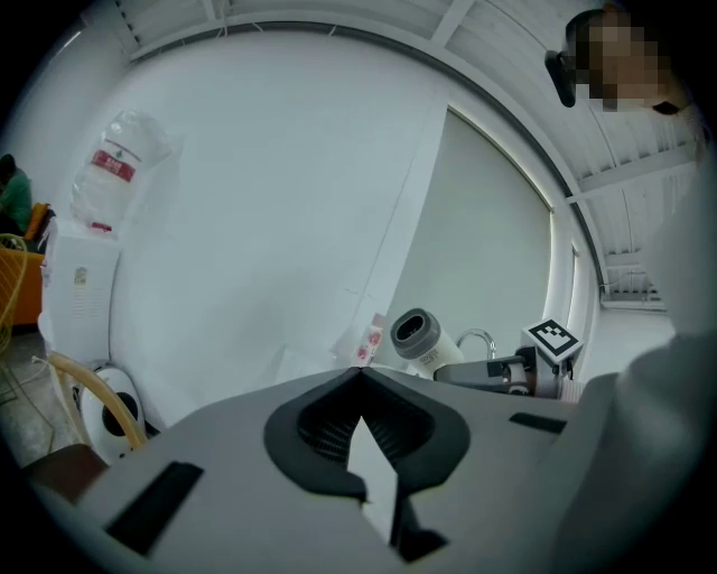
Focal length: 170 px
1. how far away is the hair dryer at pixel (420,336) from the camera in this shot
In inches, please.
roughly 7.7 in
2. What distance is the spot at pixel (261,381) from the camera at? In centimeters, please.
roughly 43.3 cm
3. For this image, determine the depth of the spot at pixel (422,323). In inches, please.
roughly 8.4 in
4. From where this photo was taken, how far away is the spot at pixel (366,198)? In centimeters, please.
roughly 50.8 cm
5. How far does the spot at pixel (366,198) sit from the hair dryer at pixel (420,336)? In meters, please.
roughly 0.469 m
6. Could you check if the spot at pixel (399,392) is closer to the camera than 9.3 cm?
yes
